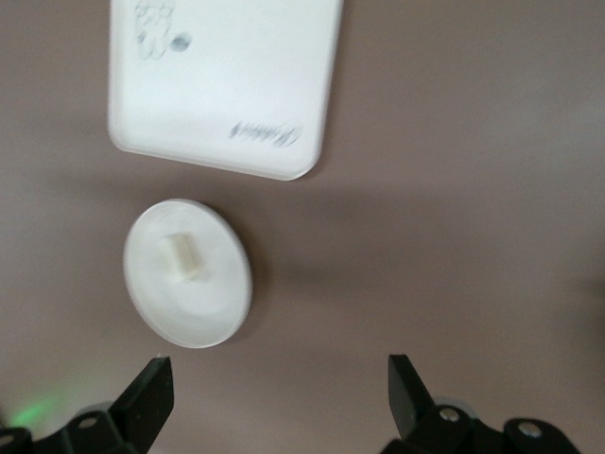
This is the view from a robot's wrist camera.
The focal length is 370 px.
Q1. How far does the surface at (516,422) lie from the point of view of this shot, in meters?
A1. 0.099

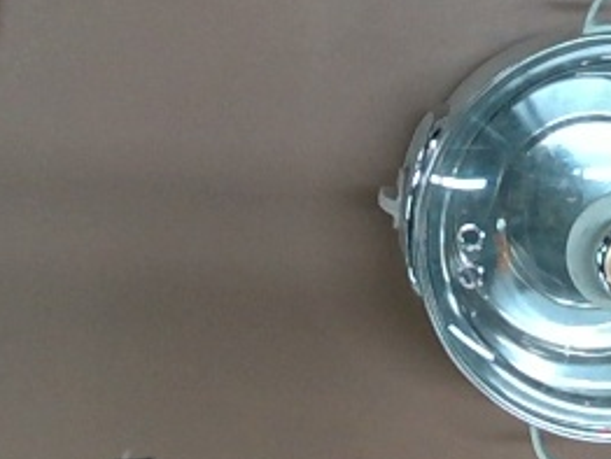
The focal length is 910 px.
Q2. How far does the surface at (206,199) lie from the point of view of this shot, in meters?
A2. 0.670

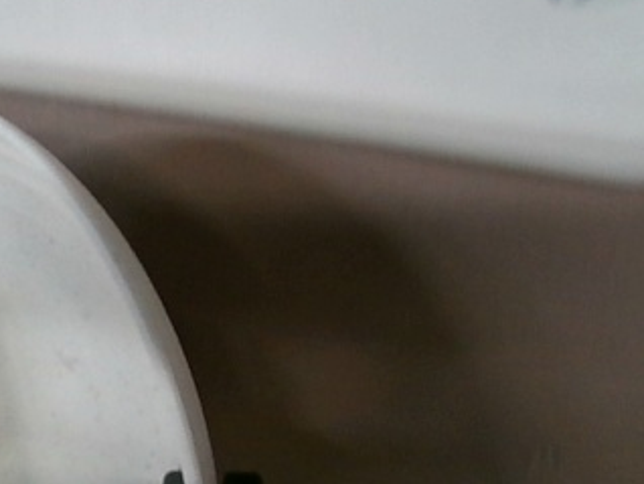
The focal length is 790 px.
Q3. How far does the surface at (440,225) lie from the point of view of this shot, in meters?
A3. 0.181

